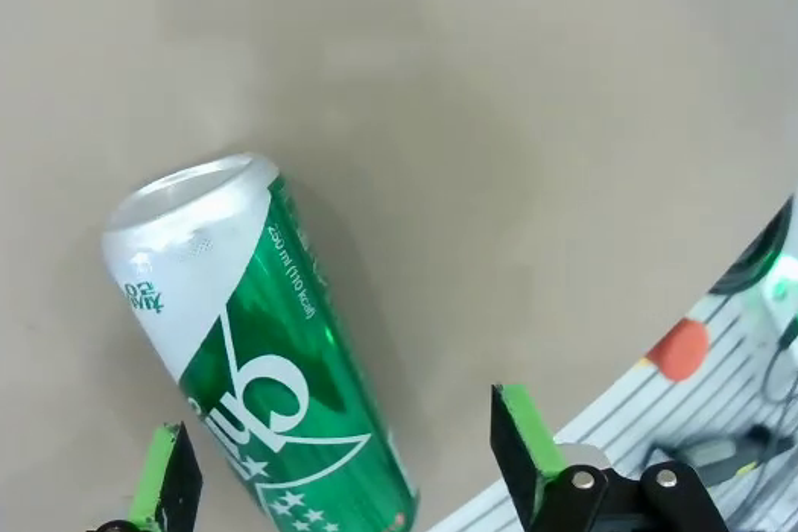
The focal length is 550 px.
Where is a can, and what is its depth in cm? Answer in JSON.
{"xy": [269, 367], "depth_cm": 13.4}
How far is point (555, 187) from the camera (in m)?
0.19
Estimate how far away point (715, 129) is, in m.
0.19
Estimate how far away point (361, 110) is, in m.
0.17
